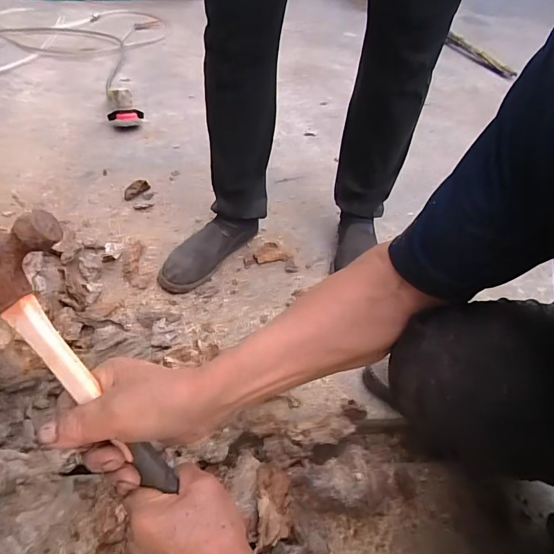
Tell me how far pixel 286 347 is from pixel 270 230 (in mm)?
653

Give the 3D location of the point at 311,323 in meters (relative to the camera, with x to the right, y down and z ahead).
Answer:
(0.031, 0.043, 0.367)

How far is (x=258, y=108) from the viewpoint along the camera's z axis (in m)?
0.726

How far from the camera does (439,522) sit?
0.574 meters

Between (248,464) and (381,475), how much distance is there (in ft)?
0.642

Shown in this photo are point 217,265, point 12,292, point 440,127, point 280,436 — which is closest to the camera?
point 12,292

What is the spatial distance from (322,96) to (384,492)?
142.3 cm

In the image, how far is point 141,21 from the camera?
2.010m

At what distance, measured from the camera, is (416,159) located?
51.99 inches

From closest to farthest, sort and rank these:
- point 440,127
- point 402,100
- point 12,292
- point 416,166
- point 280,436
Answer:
point 12,292, point 280,436, point 402,100, point 416,166, point 440,127

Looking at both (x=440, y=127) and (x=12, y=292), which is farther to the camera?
(x=440, y=127)

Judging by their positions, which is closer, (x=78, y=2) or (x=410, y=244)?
(x=410, y=244)

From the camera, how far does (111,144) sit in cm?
120.5

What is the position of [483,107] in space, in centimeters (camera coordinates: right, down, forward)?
(80.6, -66.4, 158.5)

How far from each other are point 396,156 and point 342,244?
21.6 cm

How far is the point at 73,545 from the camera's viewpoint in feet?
1.679

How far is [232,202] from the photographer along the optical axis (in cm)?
83.1

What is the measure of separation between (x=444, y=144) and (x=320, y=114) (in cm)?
44.9

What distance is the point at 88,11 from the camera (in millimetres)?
2063

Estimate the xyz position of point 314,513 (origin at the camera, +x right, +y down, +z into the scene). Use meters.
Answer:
(0.053, 0.332, 0.564)

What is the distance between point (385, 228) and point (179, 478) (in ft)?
2.756

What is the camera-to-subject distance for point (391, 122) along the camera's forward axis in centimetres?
79.8

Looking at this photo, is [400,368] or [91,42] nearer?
[400,368]
